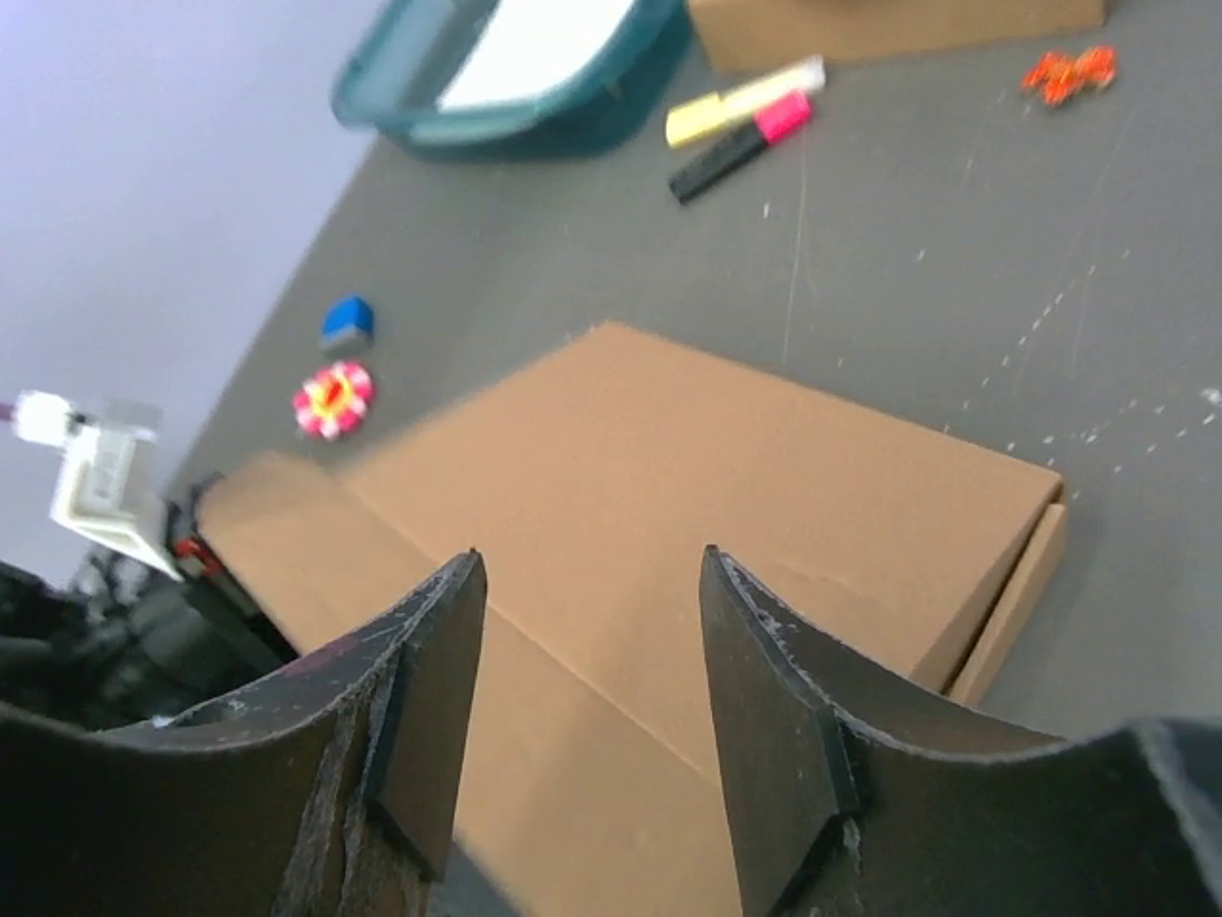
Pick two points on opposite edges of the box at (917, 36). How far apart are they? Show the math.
Real span ≈ 22.4 cm
Endpoints: (699, 36), (1037, 36)
Span in the image = 1037 - 699 = 338 px
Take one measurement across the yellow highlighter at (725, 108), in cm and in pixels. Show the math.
Real span ≈ 11.8 cm
Endpoints: (665, 131), (824, 71)
Span in the image = √((824 - 665)² + (131 - 71)²) = 170 px
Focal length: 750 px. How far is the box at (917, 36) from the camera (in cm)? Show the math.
Depth = focal length × real span / span in the image = 750 × 22.4 / 338 = 49.7 cm
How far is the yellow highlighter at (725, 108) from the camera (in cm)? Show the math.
Depth = focal length × real span / span in the image = 750 × 11.8 / 170 = 52.1 cm
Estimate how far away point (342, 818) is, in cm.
6.6
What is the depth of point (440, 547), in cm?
32.4
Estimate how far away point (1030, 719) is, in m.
0.308
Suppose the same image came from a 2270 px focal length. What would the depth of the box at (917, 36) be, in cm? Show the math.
Depth = focal length × real span / span in the image = 2270 × 22.4 / 338 = 150.4 cm
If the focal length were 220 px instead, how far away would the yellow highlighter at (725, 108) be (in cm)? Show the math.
Depth = focal length × real span / span in the image = 220 × 11.8 / 170 = 15.3 cm
